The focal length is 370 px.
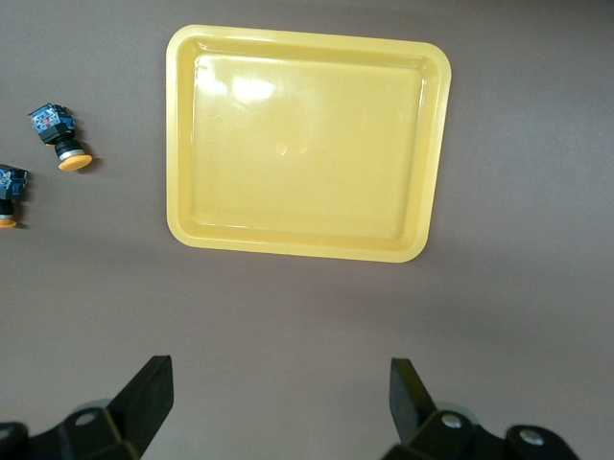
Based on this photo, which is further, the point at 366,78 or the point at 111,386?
the point at 111,386

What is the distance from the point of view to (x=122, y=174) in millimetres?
487

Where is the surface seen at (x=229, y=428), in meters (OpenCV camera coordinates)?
(-0.123, 0.304, 0.567)

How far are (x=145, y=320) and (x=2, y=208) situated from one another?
0.761 ft

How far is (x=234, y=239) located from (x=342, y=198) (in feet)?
0.49

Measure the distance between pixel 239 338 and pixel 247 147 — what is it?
270 mm

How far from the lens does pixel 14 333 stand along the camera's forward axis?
540 mm

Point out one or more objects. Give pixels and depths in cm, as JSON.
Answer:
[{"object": "yellow tray", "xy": [301, 144], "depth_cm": 47.3}]

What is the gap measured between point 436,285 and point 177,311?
1.200ft

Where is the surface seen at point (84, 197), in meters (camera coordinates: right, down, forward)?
(-0.302, -0.045, 0.495)

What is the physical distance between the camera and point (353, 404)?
554 millimetres

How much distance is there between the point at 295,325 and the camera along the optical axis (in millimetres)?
528

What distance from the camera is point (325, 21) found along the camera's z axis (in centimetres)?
44.2

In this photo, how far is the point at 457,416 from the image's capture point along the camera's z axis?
0.343 ft

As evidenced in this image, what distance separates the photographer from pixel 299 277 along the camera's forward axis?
1.681 ft

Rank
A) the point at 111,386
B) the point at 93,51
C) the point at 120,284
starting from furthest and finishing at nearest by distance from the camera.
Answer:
1. the point at 111,386
2. the point at 120,284
3. the point at 93,51

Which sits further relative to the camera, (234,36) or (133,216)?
(133,216)

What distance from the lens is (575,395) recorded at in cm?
54.4
